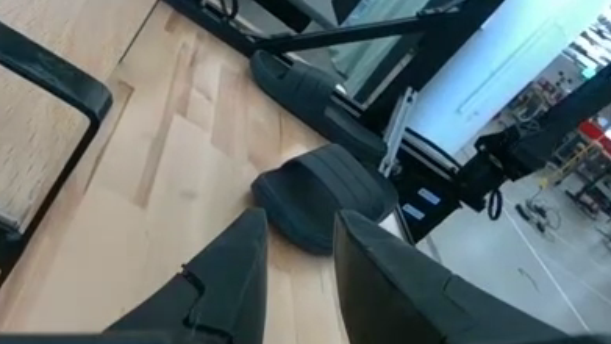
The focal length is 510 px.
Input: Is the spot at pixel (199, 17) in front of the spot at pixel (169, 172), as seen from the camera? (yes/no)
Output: No.
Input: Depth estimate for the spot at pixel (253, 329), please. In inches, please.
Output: Roughly 2.7 inches.
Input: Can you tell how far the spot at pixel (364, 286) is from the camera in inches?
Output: I'd estimate 3.4 inches.
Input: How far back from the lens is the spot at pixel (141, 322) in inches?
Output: Somewhere near 2.4 inches.
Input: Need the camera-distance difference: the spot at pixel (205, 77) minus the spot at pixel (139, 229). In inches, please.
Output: The gap is 9.8 inches.
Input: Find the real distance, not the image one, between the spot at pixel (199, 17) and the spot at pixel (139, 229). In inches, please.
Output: Close to 17.3 inches.
